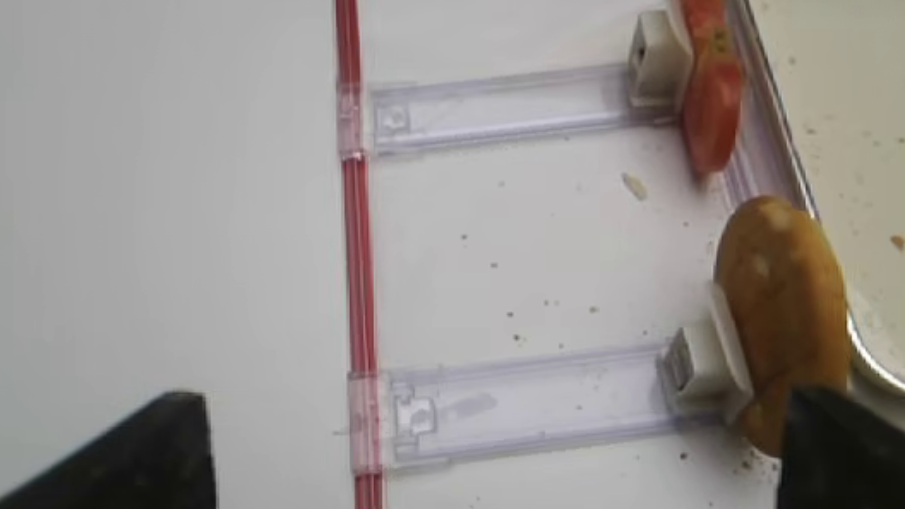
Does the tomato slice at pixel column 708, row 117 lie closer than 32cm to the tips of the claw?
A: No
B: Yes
B
